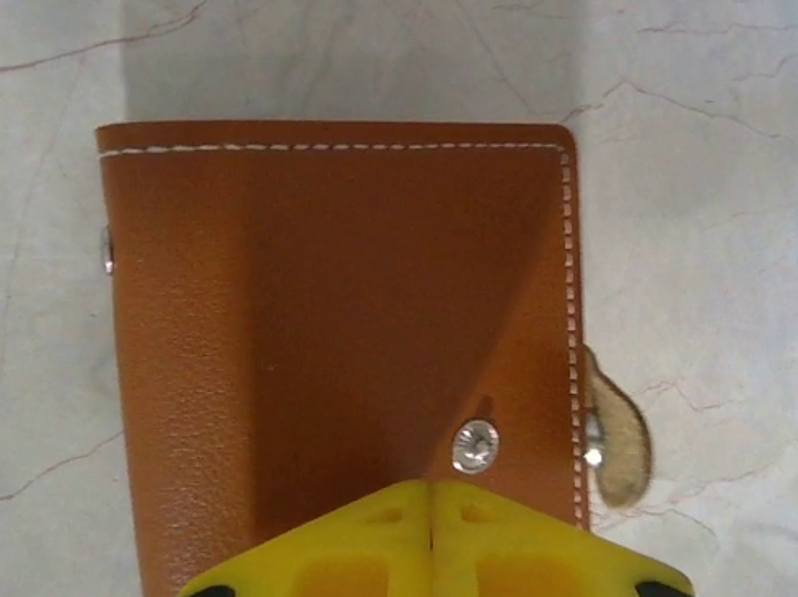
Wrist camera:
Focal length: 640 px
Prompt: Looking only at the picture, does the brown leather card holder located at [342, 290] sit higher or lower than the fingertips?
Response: Higher

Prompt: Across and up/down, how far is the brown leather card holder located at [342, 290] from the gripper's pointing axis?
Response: Left 1.2 cm, up 3.1 cm

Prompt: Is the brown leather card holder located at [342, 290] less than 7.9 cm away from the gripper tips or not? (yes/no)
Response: Yes

